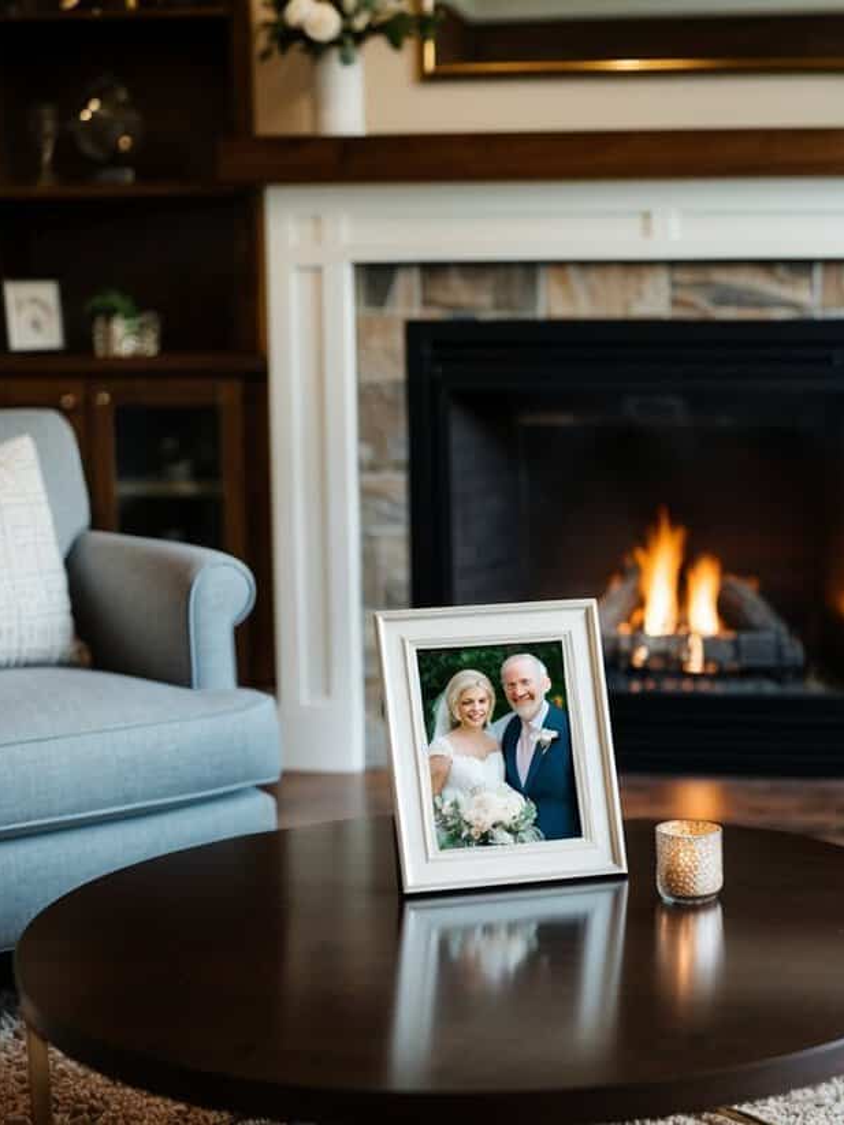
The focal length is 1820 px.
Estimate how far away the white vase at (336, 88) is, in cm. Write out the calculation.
Opposite edges: (338, 52), (341, 136)
Real size ≈ 18.4 cm
Apparent size = √((341 − 338)² + (136 − 52)²) = 84 px
Depth = focal length × real size ÷ apparent size = 1820 × 18.4 ÷ 84 = 398.7 cm
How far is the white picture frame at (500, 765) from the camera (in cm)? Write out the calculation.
Opposite edges: (487, 605), (515, 886)
Real size ≈ 32.9 cm
Apparent size = √((515 − 487)² + (886 − 605)²) = 282 px
Depth = focal length × real size ÷ apparent size = 1820 × 32.9 ÷ 282 = 212.3 cm
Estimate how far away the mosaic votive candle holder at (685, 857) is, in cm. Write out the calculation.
Opposite edges: (689, 819), (689, 905)
Real size ≈ 9.7 cm
Apparent size = 905 − 819 = 86 px
Depth = focal length × real size ÷ apparent size = 1820 × 9.7 ÷ 86 = 205.3 cm
